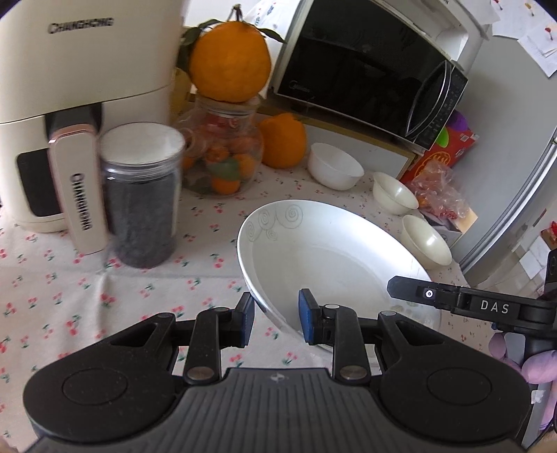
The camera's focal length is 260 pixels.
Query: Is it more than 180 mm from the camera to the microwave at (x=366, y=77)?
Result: yes
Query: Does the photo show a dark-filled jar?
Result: yes
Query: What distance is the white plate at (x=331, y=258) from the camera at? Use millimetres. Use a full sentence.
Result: The camera sees the white plate at (x=331, y=258) at a depth of 212 mm.
